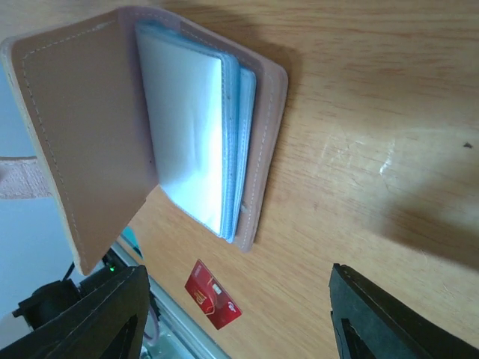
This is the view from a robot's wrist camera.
**Would the part of the card holder at 78,84 be in the half of this photo touching the neighbouring image if the neighbour went on the right? Answer in JSON.**
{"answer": "no"}

**To put the card holder at 78,84 dead centre, is aiming the camera a bit more to the right the correct fix? Answer in JSON.**
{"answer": "no"}

